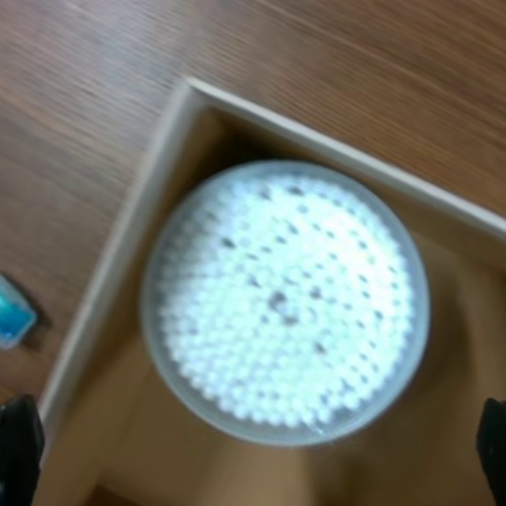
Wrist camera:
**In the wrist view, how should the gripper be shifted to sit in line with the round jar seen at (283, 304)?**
0.3 cm to the right / 0.3 cm up

